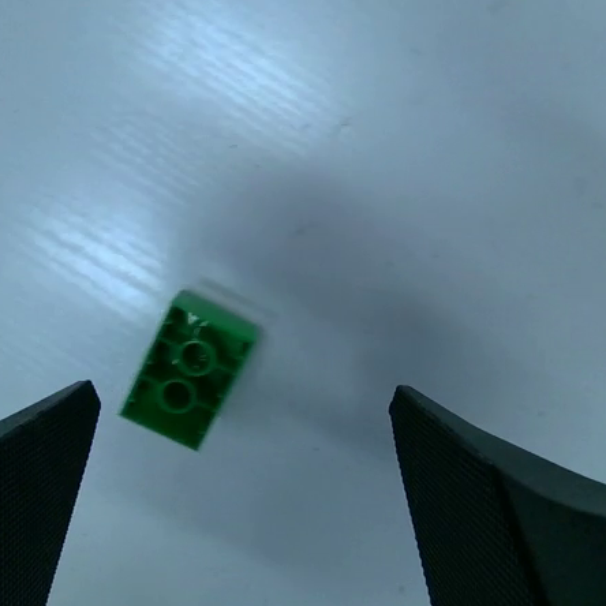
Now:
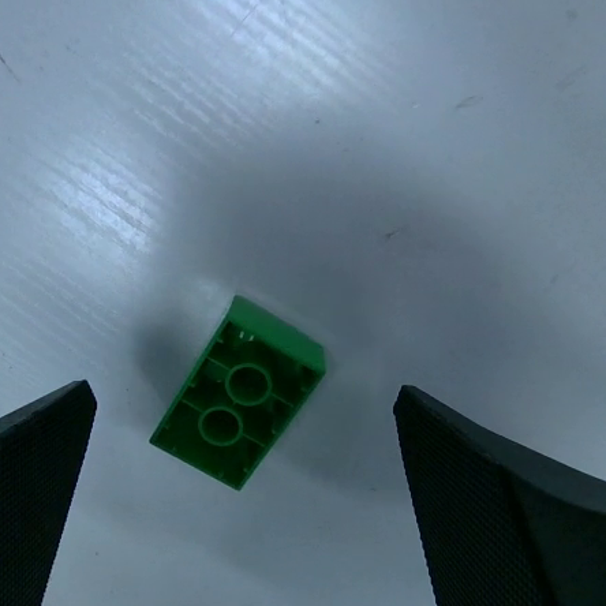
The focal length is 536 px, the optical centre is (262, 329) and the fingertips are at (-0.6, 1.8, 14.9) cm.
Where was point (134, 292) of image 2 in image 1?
[98, 295]
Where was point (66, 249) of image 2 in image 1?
[40, 263]
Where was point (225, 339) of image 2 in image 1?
[175, 321]
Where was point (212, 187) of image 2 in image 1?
[154, 202]
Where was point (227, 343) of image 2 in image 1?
[176, 325]
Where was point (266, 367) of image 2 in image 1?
[210, 343]
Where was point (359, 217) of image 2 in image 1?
[274, 217]
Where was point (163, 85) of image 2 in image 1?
[109, 128]
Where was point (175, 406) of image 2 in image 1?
[138, 382]
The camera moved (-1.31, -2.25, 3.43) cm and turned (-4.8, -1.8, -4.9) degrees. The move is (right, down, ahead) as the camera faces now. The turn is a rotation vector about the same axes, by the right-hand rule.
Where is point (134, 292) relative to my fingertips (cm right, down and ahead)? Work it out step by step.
In image 1: (98, 295)
Lens distortion: small
With the camera's turn undone = (98, 295) rotated by (4.8, 1.8, 4.9) degrees = (120, 237)
Parallax in y = 237 - 292 = -55 px
Pixels from centre = 237 - 329 = -92 px
Depth = (focal length * move down - pixels from centre * move ahead) / parallax = (536 * (-2.25) - (-92) * 3.43) / (-55) = (-1206 - (-315.56)) / (-55) = -890.44 / (-55) = 16.2 cm
Right of the camera = (x - centre x) * depth / focal length = (134 - 262) * 16.2 / 536 = -3.9 cm
Down from the camera = (y - centre y) * depth / focal length = (292 - 329) * 16.2 / 536 = -1.1 cm
From the fingertips = (right, down, depth) - fingertips = (-3.9, -1.1, 16.2) - (-0.6, 1.8, 14.9) = (-3.3, -2.9, 1.3) cm
Would the fingertips close on that exact spot? no
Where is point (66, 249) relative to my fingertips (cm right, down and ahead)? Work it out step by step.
In image 1: (40, 263)
Lens distortion: small
With the camera's turn undone = (40, 263) rotated by (4.8, 1.8, 4.9) degrees = (65, 200)
Parallax in y = 200 - 249 = -49 px
Pixels from centre = 200 - 329 = -129 px
Depth = (focal length * move down - pixels from centre * move ahead) / parallax = (536 * (-2.25) - (-129) * 3.43) / (-49) = (-1206 - (-442.47)) / (-49) = -763.53 / (-49) = 15.6 cm
Right of the camera = (x - centre x) * depth / focal length = (66 - 262) * 15.6 / 536 = -5.7 cm
Down from the camera = (y - centre y) * depth / focal length = (249 - 329) * 15.6 / 536 = -2.3 cm
From the fingertips = (right, down, depth) - fingertips = (-5.7, -2.3, 15.6) - (-0.6, 1.8, 14.9) = (-5.1, -4.1, 0.7) cm
Would the fingertips close on that exact spot? no
